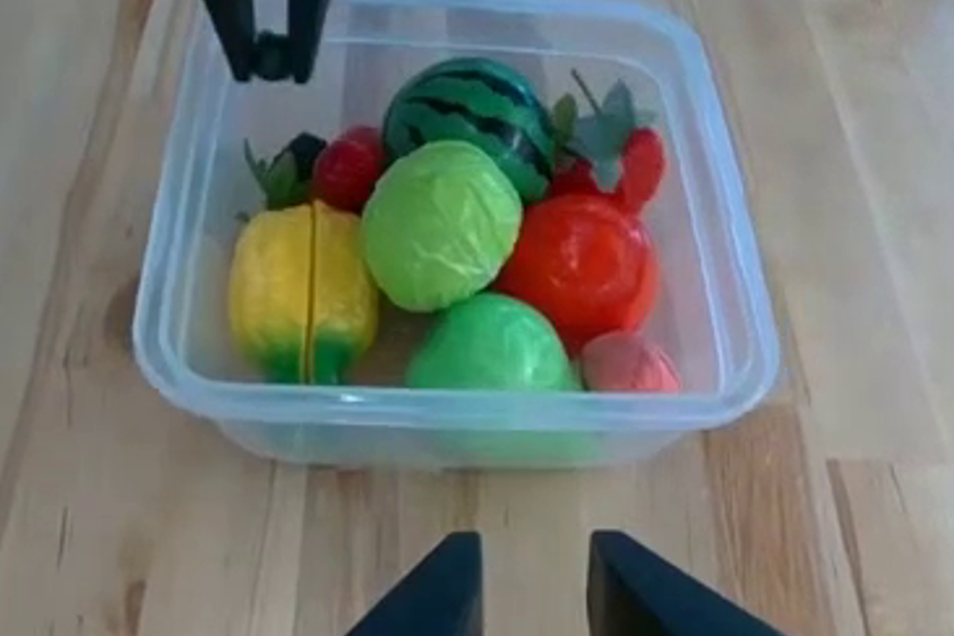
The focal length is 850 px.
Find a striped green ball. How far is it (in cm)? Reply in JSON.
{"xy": [465, 102], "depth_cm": 27.5}
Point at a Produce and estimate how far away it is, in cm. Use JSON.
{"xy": [441, 212], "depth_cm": 24.4}
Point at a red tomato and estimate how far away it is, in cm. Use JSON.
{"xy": [582, 272], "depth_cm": 27.2}
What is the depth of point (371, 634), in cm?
7.7
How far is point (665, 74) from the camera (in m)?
0.304
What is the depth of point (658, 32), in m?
0.303
